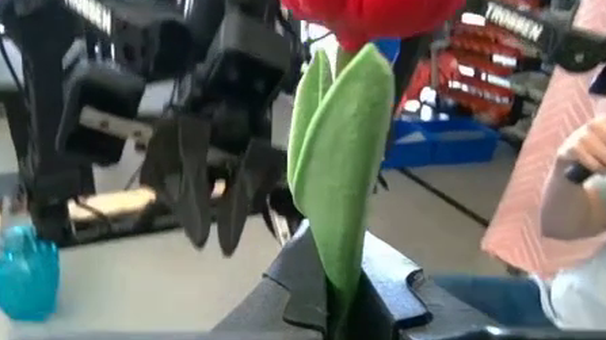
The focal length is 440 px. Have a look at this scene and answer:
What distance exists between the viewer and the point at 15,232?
1.795 feet

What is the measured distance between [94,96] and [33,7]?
32.6cm

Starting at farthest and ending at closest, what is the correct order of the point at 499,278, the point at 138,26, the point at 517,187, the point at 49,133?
the point at 517,187 → the point at 499,278 → the point at 49,133 → the point at 138,26

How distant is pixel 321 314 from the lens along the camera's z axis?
2.47 inches

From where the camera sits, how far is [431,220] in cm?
256.6

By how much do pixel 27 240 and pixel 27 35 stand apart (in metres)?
0.26

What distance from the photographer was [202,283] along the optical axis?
2.166 ft

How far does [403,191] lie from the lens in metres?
2.85

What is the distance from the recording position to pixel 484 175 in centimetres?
318.6

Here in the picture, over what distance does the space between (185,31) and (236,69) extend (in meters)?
0.10

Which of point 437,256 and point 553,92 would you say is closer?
point 553,92

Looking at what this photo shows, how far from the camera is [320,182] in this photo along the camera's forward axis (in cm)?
8.0

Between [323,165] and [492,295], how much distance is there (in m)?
0.88

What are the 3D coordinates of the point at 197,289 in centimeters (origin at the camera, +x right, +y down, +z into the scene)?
(-15.8, 17.8, 64.7)

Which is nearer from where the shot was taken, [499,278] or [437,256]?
[499,278]

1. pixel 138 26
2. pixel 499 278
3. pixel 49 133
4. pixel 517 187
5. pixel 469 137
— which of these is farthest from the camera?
pixel 469 137

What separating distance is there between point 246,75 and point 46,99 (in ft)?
1.41

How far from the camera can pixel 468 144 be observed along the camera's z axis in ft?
10.83

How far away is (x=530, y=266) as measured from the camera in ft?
6.90

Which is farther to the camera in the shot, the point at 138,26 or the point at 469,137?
the point at 469,137

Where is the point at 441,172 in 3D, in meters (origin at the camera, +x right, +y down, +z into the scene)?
(0.975, 0.019, 3.150)

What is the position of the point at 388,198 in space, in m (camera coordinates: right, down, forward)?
(0.528, 0.178, 2.762)

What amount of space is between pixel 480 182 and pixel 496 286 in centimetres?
235.5
